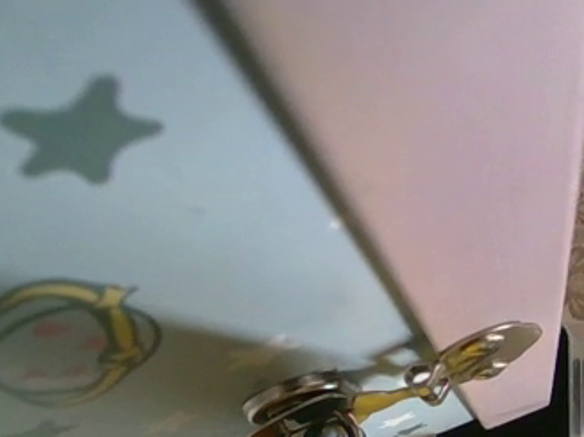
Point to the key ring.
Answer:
[299,395]

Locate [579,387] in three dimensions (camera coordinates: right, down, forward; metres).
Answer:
(0.084, 0.050, 0.197)

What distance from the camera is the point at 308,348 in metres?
0.07

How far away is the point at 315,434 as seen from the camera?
7.6 cm

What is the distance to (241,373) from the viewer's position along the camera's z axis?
7.3 centimetres

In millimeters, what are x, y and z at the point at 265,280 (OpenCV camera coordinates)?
(-2, 5, 59)

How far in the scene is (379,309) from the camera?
69 millimetres

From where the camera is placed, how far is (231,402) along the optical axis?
0.261 feet

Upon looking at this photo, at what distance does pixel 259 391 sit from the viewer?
0.08 metres

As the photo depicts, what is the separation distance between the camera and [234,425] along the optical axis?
87 millimetres

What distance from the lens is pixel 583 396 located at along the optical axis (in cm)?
19.7
